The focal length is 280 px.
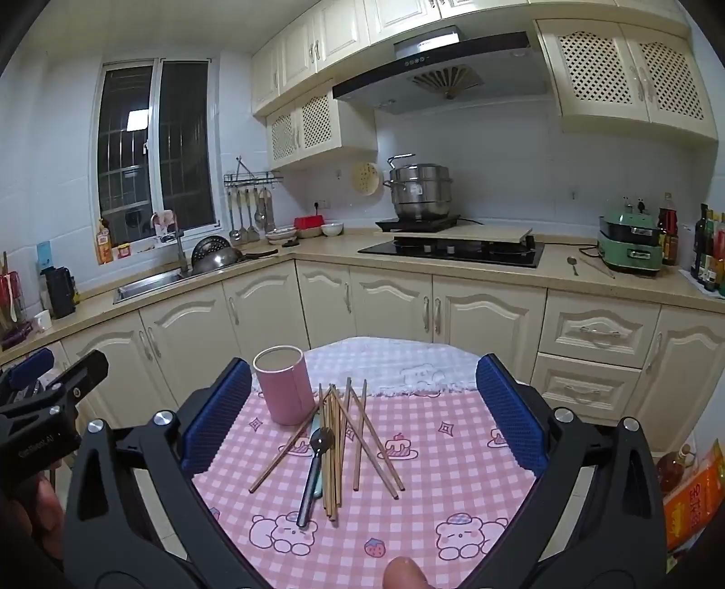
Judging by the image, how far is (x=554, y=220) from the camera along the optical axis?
3.540ft

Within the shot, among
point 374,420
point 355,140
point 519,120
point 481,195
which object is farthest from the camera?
point 355,140

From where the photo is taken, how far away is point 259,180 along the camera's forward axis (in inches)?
71.68

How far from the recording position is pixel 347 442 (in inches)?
14.09

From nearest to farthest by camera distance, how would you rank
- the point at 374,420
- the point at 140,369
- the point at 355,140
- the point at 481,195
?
the point at 374,420, the point at 140,369, the point at 481,195, the point at 355,140

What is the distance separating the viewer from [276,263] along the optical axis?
1393mm

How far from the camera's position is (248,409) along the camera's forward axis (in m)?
0.429

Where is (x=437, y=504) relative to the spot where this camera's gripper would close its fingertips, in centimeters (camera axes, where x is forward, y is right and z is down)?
(10.7, 8.3, 22.4)

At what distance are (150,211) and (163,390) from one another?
1097 millimetres

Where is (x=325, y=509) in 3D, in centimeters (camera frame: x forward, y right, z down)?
(24.3, -4.7, 27.0)

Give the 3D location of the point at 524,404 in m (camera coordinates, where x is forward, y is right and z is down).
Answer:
(0.073, 0.051, 0.040)

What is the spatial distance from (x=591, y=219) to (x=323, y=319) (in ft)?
4.722

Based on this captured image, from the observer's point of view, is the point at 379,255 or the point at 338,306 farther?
the point at 338,306

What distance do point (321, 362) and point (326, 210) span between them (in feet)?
5.338

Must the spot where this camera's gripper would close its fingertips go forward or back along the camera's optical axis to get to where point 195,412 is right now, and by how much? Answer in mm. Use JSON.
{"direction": "back", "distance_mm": 60}

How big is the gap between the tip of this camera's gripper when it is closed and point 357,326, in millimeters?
1185

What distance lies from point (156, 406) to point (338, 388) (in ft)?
3.593

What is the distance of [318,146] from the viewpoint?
1.491m

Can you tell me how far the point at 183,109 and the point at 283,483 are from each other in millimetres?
2099

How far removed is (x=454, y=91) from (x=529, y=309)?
0.978 metres

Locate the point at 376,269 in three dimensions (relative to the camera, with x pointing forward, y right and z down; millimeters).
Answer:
(1129, 45, -38)

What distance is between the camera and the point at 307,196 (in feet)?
7.004

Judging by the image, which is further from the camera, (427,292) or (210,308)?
(210,308)

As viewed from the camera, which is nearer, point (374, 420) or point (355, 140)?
point (374, 420)

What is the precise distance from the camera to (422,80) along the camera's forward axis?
0.988m

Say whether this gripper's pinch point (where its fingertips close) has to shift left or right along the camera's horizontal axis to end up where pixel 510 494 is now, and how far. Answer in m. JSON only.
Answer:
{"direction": "right", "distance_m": 0.170}

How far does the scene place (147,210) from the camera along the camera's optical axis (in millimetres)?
1325
